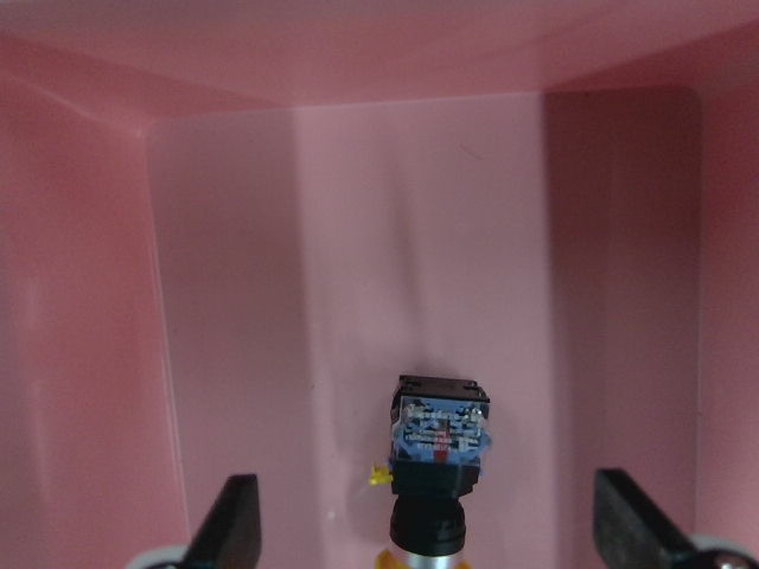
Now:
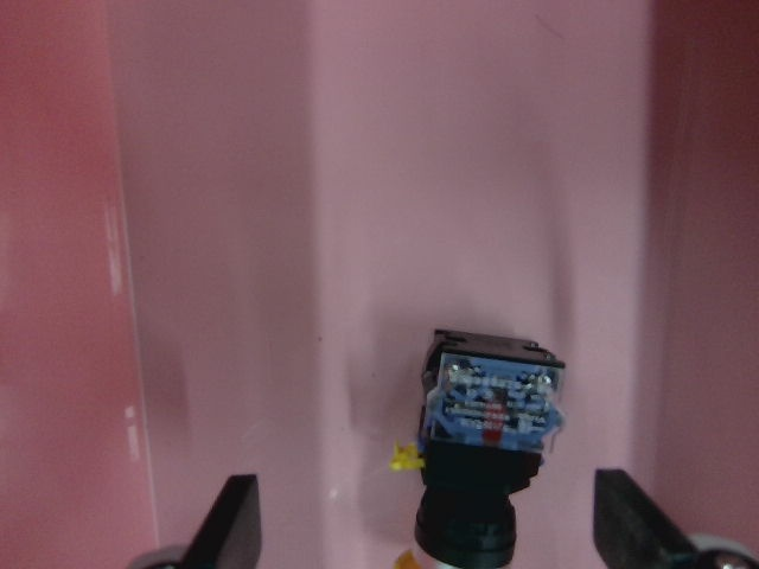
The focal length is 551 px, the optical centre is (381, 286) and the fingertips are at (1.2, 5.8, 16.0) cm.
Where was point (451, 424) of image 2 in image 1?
[410, 448]
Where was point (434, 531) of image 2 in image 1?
[403, 529]
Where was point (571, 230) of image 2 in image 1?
[496, 297]
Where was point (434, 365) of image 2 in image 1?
[397, 404]
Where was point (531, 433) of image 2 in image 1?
[469, 451]
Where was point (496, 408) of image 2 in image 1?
[442, 434]
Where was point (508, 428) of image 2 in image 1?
[451, 448]
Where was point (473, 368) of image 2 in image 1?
[424, 405]
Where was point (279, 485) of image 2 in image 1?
[282, 502]
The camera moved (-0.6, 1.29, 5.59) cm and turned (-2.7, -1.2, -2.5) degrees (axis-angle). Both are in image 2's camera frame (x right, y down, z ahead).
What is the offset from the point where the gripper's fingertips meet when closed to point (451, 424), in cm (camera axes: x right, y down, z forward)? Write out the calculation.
In image 1: (410, 448)
Lens distortion: small
Corrected for the turn = (410, 448) rotated by (2.7, 1.2, 2.5) degrees = (415, 422)
Shift in x = 415 - 451 = -36 px
Pixels from centre = 415 - 381 = 34 px
Depth = (focal length * move right - pixels from centre * move ahead) / shift = (551 * (-0.6) - 34 * 5.59) / (-36) = (-330.6 - 190.06) / (-36) = -520.66 / (-36) = 14.5 cm
Right of the camera = (x - centre x) * depth / focal length = (451 - 381) * 14.5 / 551 = 1.8 cm
Down from the camera = (y - centre y) * depth / focal length = (424 - 286) * 14.5 / 551 = 3.6 cm
Offset = (right, down, depth) - fingertips = (1.8, 3.6, 14.5) - (1.2, 5.8, 16.0) = (0.6, -2.2, -1.5) cm
Between the fingers? no
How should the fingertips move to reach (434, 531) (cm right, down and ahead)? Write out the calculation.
In image 1: (403, 529)
Lens distortion: small
Corrected for the turn = (403, 529) rotated by (2.7, 1.2, 2.5) degrees = (404, 500)
Shift in y = 500 - 531 = -31 px
Pixels from centre = 500 - 286 = 214 px
Depth = (focal length * move down - pixels from centre * move ahead) / shift = (551 * 1.29 - 214 * 5.59) / (-31) = (710.79 - 1196.26) / (-31) = -485.47 / (-31) = 15.7 cm
Right of the camera = (x - centre x) * depth / focal length = (434 - 381) * 15.7 / 551 = 1.5 cm
Down from the camera = (y - centre y) * depth / focal length = (531 - 286) * 15.7 / 551 = 7.0 cm
Offset = (right, down, depth) - fingertips = (1.5, 7.0, 15.7) - (1.2, 5.8, 16.0) = (0.3, 1.2, -0.3) cm
Between the fingers? maybe
